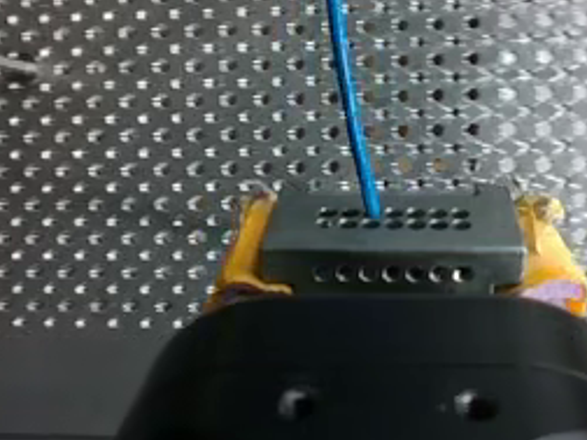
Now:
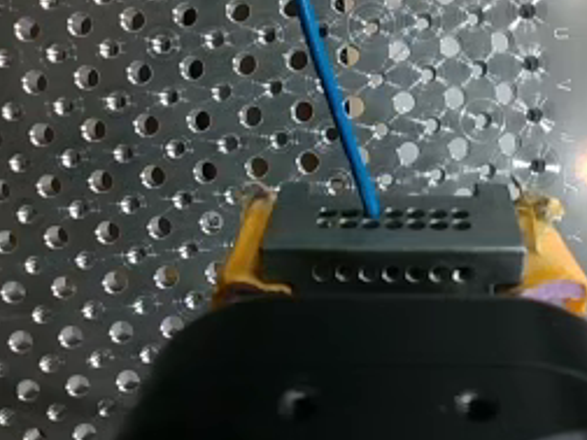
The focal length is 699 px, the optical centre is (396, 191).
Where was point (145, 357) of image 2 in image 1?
hidden
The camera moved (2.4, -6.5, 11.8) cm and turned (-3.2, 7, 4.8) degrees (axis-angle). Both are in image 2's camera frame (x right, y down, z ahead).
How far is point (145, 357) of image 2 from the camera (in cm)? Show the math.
Match in image 1: hidden, so can't triangulate
Depth ~ 29.0 cm
